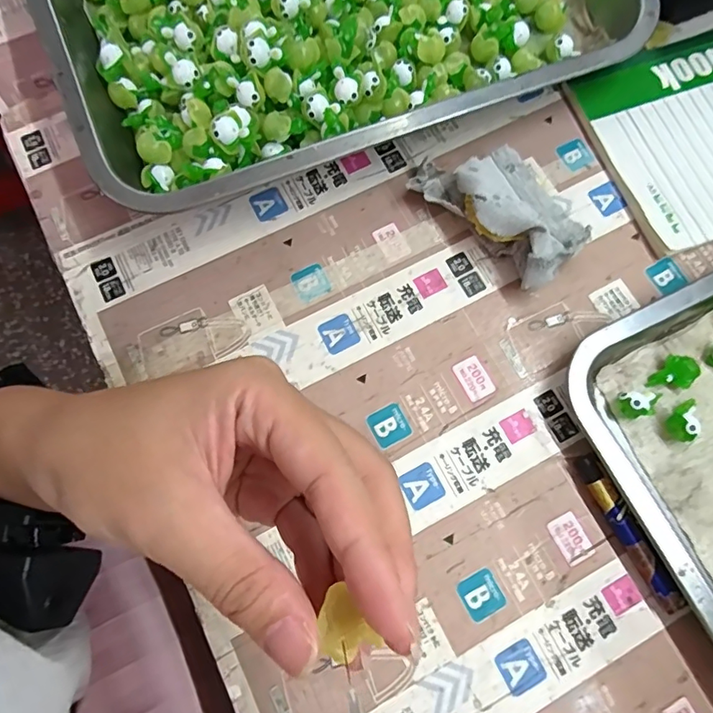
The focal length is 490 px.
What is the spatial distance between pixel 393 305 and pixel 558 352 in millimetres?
98

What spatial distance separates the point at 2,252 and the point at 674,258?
151.0 centimetres

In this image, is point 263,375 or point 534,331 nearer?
point 263,375

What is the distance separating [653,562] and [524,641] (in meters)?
0.074

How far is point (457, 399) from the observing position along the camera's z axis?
10.75 inches

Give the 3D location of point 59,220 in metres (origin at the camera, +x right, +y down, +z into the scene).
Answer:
(-0.184, -0.084, 0.302)

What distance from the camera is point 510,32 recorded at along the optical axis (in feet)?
1.049

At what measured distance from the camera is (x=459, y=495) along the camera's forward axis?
10.23 inches

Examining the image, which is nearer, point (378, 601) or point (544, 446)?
point (378, 601)

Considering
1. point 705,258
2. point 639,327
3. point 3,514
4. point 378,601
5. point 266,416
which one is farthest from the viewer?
point 705,258

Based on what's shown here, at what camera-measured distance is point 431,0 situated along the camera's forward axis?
322 millimetres

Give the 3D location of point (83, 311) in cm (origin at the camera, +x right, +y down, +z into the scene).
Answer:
(-15.9, -2.6, 28.6)

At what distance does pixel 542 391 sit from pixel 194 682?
25.5 cm

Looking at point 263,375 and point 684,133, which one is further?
point 684,133

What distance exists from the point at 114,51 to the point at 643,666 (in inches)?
17.32

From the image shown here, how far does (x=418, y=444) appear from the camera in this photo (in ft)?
0.874

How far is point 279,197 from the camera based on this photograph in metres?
0.307

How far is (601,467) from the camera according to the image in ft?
0.831

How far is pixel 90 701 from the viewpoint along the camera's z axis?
24.8 centimetres

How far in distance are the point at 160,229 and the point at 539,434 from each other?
25.4cm

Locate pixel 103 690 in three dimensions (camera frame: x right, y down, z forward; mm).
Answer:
(-129, 170, 251)

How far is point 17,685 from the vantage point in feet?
0.521

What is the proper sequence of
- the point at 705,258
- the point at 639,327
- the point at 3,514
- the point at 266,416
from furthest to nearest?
1. the point at 705,258
2. the point at 639,327
3. the point at 3,514
4. the point at 266,416
